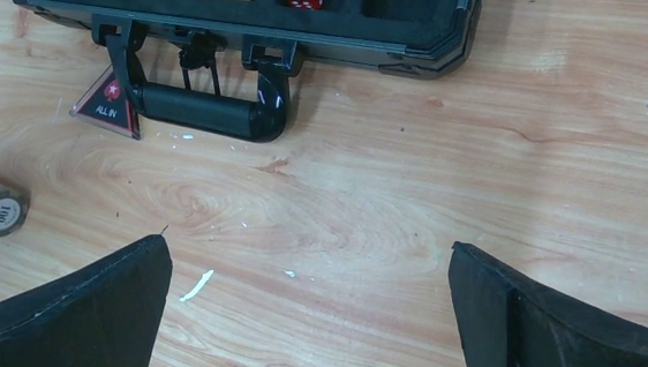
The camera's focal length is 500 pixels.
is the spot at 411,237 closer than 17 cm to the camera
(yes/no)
No
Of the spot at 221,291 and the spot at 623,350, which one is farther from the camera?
The spot at 221,291
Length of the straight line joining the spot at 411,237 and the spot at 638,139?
13.3 cm
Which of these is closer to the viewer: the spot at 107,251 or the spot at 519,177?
The spot at 519,177
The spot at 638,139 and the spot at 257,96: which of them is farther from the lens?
The spot at 257,96
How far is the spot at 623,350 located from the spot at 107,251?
37.1 cm
